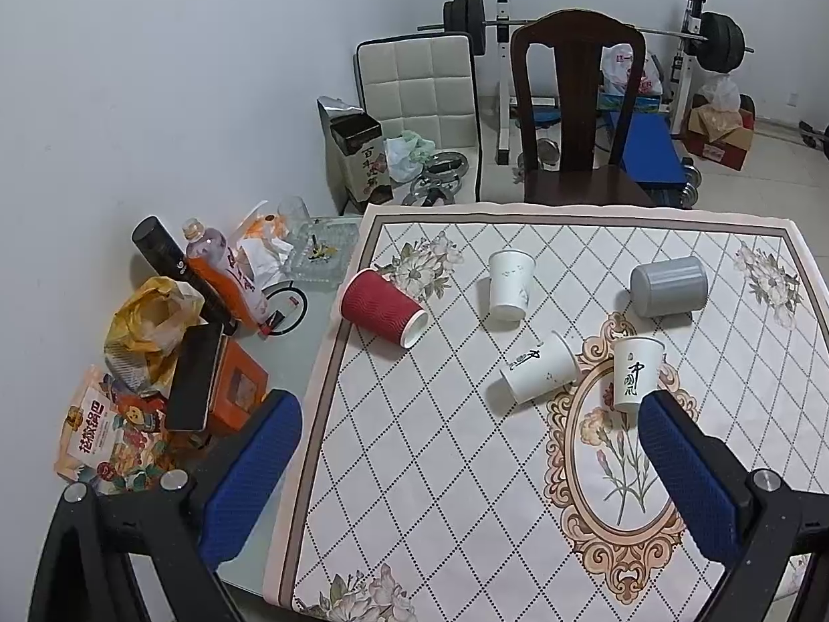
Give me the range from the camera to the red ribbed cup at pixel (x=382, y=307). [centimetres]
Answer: Maybe 55.6 centimetres.
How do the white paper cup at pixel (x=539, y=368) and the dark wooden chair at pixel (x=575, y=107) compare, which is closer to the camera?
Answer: The closer one is the white paper cup.
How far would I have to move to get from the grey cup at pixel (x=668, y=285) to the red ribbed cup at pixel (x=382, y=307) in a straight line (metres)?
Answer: Roughly 0.403 metres in a straight line.
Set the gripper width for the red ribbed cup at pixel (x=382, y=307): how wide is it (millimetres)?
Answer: Maybe 74 millimetres.
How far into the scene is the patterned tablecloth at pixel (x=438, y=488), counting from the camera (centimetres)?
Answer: The camera is 45.7 centimetres from the patterned tablecloth at pixel (x=438, y=488).
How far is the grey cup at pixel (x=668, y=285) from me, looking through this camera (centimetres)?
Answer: The grey cup at pixel (x=668, y=285) sits about 53.1 centimetres away.
